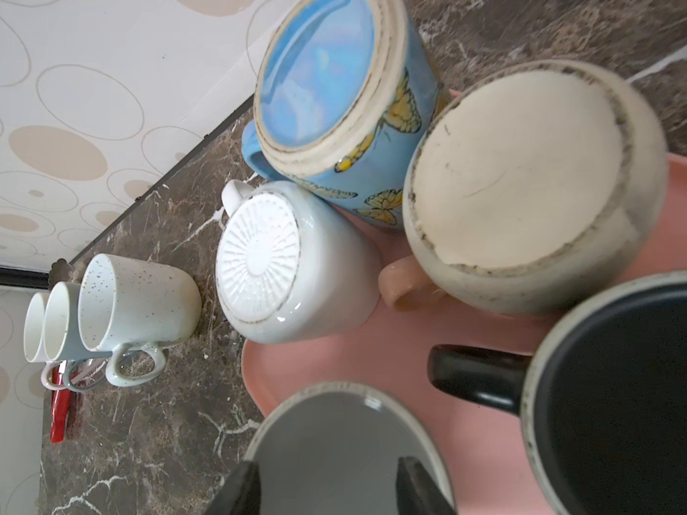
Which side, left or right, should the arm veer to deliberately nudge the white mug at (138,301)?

left

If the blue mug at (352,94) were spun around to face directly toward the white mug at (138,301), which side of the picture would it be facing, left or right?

left

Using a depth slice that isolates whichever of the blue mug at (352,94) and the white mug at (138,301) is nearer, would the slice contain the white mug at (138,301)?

no

